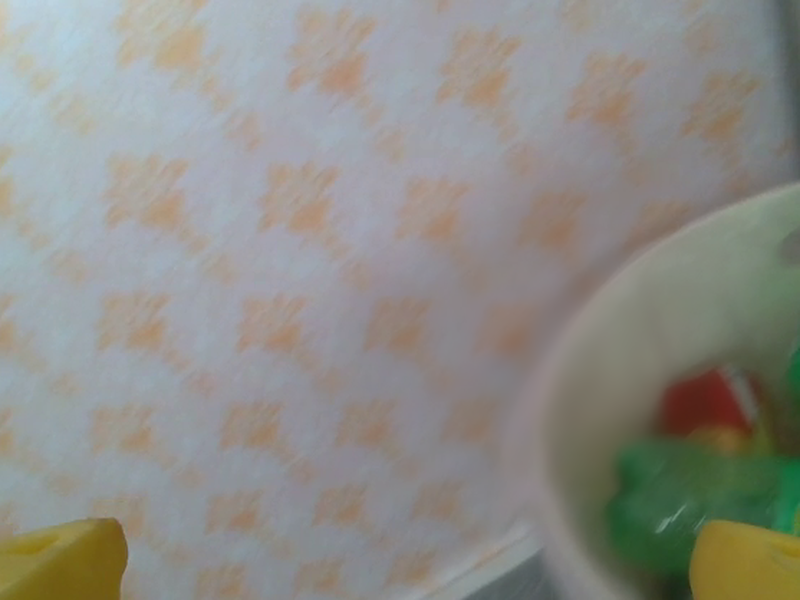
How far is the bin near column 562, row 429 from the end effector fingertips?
roughly 20.6 centimetres
